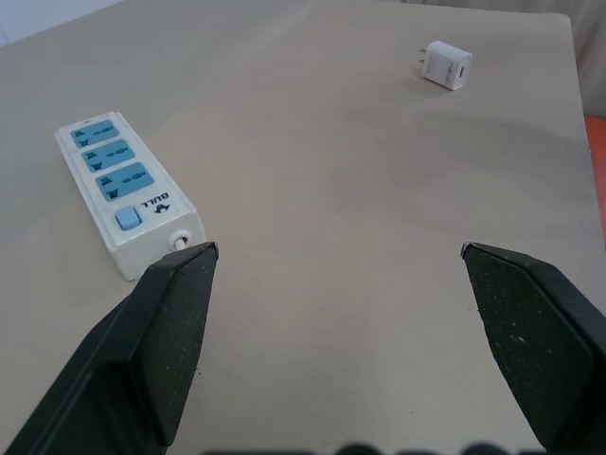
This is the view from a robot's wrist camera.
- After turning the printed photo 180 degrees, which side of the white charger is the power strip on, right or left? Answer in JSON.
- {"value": "right"}
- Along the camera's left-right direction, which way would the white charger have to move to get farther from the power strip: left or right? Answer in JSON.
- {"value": "right"}
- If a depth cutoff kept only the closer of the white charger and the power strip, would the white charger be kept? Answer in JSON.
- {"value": "no"}
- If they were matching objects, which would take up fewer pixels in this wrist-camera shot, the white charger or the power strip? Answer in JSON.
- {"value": "the white charger"}
